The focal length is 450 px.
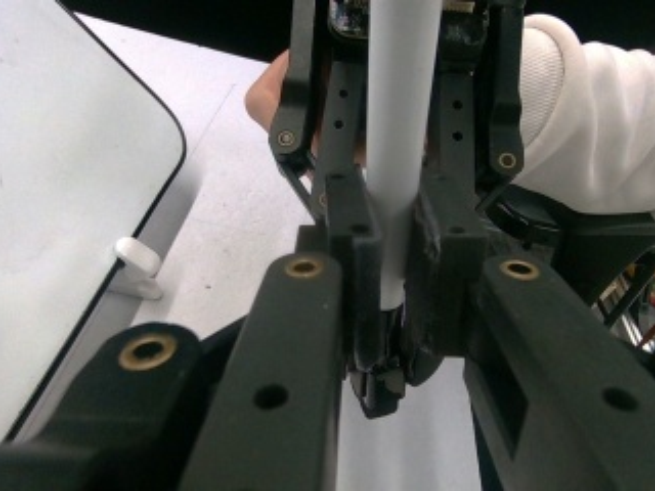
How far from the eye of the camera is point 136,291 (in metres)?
0.24

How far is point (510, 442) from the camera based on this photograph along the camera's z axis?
0.07 meters

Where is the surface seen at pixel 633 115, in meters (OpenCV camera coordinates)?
(0.165, -0.070, 0.228)

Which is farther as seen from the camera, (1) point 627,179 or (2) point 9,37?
(1) point 627,179

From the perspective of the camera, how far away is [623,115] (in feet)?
0.73

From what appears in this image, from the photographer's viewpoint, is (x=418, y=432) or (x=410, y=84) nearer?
(x=410, y=84)

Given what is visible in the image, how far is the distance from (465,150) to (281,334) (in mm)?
95

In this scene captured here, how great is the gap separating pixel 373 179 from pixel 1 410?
0.511 feet

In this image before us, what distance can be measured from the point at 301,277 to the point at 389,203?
0.03m

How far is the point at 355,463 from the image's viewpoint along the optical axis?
0.21 metres

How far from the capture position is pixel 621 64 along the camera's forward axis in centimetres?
22.5

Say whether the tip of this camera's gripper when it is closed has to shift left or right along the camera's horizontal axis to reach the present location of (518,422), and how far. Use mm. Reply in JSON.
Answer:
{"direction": "right", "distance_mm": 17}

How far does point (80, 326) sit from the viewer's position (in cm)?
19.4

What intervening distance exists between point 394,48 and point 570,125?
184mm

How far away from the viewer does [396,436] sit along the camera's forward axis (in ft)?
0.72

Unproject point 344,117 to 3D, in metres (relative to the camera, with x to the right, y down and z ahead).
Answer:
(0.005, -0.039, 0.135)

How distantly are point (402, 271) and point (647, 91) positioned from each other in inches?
8.43

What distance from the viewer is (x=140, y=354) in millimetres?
66

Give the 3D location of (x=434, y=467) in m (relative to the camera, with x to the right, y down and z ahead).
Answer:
(0.052, 0.108, 0.212)

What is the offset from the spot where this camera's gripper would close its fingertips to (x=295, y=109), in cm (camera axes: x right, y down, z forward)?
(-2.1, -3.7, 2.9)

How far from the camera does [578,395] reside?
0.164ft

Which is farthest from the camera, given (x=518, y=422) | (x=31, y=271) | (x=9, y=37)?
(x=9, y=37)

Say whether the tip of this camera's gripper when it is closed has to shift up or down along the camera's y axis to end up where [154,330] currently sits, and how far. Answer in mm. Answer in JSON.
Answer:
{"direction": "down", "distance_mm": 17}

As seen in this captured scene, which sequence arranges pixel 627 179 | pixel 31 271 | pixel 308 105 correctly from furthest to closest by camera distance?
1. pixel 627 179
2. pixel 31 271
3. pixel 308 105

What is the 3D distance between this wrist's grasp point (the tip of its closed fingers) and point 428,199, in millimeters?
18

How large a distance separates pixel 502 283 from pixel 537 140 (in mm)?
181
